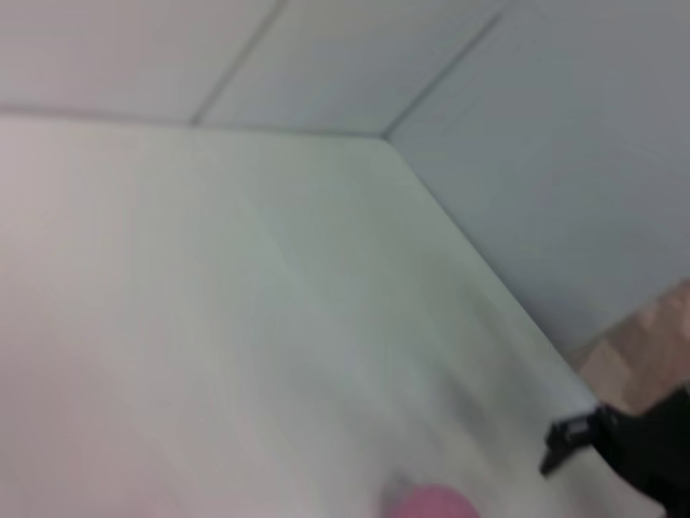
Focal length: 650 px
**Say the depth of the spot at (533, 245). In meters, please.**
0.871 m.

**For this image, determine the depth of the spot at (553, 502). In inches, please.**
24.4 in.

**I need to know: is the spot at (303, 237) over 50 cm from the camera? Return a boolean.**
True

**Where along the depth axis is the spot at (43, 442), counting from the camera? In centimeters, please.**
33.1 cm.

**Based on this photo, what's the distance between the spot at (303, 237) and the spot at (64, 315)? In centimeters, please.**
27.1 cm.

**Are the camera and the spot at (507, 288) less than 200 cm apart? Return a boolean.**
True

